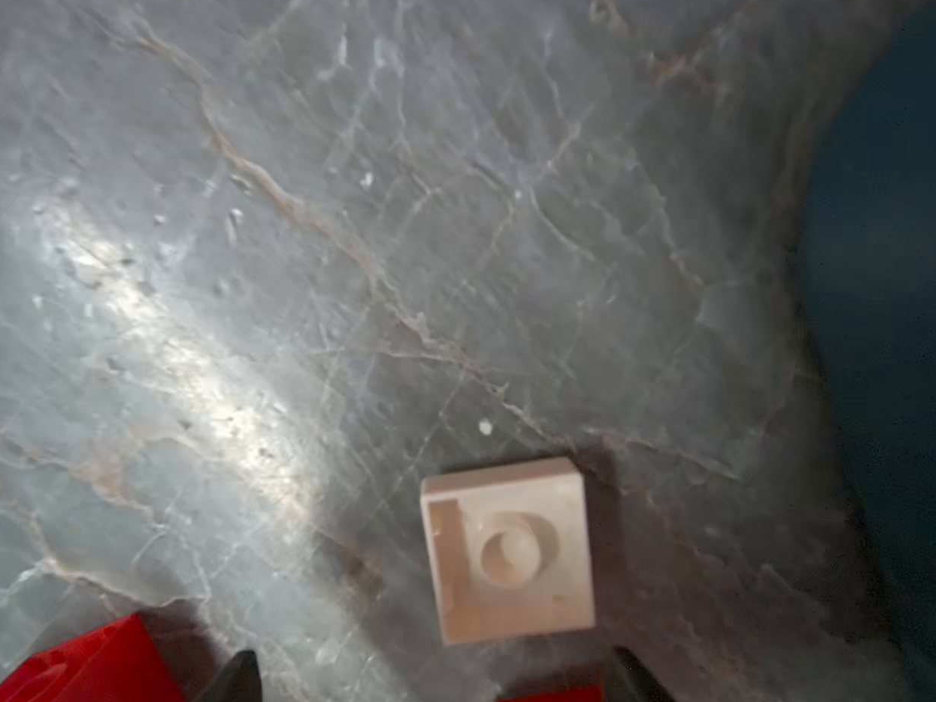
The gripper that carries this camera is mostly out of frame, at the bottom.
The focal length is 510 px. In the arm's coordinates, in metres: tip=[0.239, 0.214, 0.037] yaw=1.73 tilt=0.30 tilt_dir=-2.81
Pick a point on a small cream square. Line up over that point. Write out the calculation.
Small cream square: at (504, 518)
Where the gripper would land: (422, 601)
Gap right in the picture ≈ 0.017 m
Gap up in the picture ≈ 0.027 m
Picture right, in the arm's axes = (cos(yaw), sin(yaw)) = (cos(1.73), sin(1.73)) = (-0.159, 0.987)
Picture up, in the arm's axes = (-sin(yaw), cos(yaw)) = (-0.987, -0.159)
Move = gap right * picture right + gap up * picture up = 0.017 * (-0.159, 0.987) + 0.027 * (-0.987, -0.159) = (-0.029, 0.012) m
Target = tip + move = (0.239, 0.214) + (-0.029, 0.012) = (0.210, 0.226) m
Distance to move = sqrt((-0.029)^2 + 0.012^2) = 0.031 m
Already lined up (within 0.02 m)? 0.031 >= 0.02, so no
